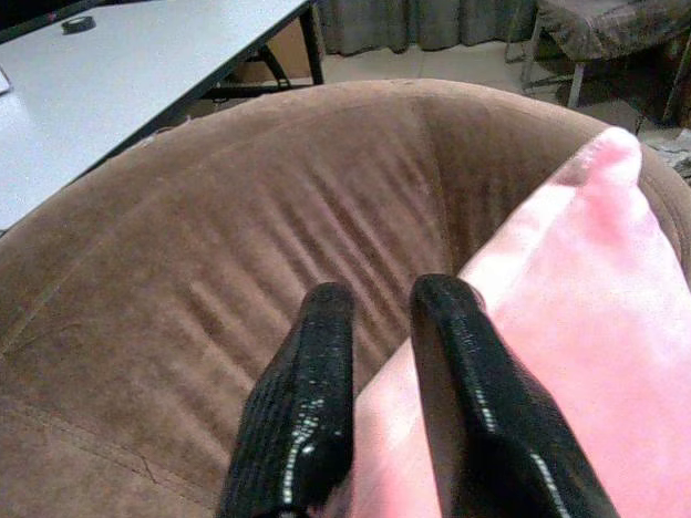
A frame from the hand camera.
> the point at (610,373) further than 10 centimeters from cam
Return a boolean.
true
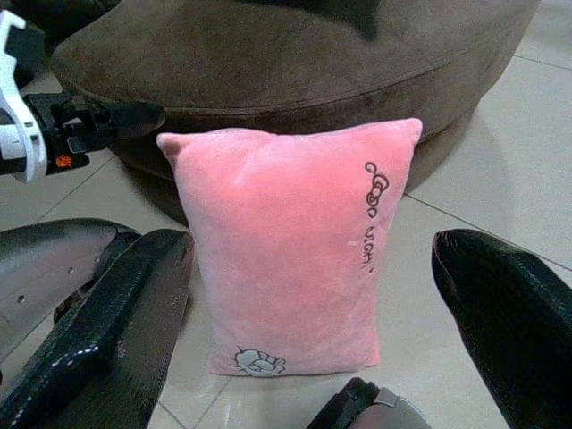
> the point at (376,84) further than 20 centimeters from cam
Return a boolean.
true
